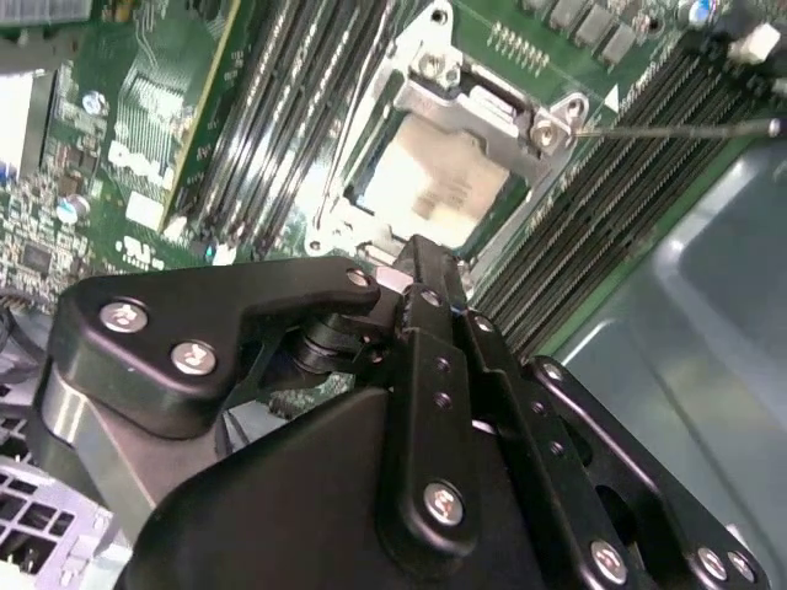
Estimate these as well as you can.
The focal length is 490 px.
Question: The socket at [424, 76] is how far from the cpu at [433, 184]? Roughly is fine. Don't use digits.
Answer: four centimetres

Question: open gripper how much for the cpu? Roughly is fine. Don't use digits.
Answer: four centimetres

